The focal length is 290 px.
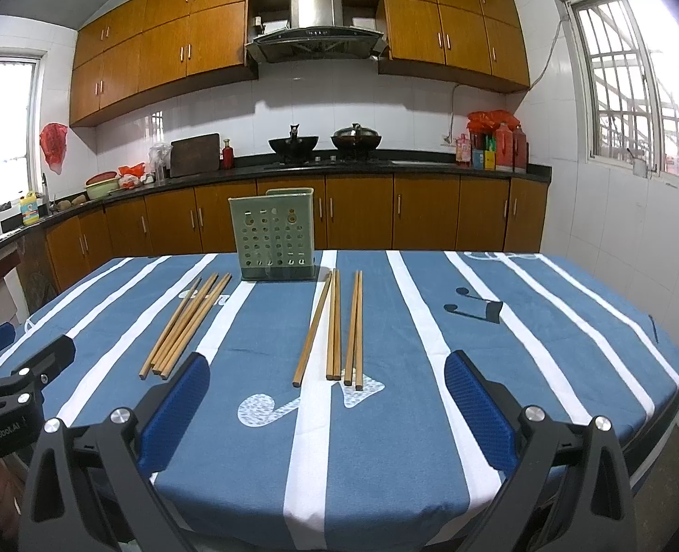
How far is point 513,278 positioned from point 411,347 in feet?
1.046

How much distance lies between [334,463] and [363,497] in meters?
0.037

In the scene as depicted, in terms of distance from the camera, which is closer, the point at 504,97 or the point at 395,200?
the point at 395,200

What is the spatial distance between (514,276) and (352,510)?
19.87 inches

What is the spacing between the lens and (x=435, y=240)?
65.95 inches

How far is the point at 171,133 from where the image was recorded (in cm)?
177.7

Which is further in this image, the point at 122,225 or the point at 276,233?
the point at 122,225

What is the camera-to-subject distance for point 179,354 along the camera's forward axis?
0.286 metres

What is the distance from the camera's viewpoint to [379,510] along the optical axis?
14.2 centimetres

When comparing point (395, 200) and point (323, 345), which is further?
point (395, 200)

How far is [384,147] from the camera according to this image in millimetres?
1959

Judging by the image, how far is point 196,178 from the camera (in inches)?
58.55

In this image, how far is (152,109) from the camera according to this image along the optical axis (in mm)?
1671

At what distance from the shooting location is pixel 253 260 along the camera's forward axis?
46.4 centimetres

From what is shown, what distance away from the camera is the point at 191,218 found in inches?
59.61

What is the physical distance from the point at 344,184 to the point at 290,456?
4.847 feet

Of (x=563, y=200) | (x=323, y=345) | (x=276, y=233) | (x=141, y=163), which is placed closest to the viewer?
(x=323, y=345)

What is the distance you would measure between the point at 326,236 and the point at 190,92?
5.314 feet

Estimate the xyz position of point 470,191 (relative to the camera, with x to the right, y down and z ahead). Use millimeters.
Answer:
(806, -515, 1559)

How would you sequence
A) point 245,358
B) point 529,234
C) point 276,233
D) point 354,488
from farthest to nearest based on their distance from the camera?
point 529,234 > point 276,233 > point 245,358 > point 354,488

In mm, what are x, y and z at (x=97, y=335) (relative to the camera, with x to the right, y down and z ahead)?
(-354, 88, 300)

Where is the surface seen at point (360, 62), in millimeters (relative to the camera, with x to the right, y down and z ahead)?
(177, -1590, 1685)

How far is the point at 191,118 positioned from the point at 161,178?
528 mm
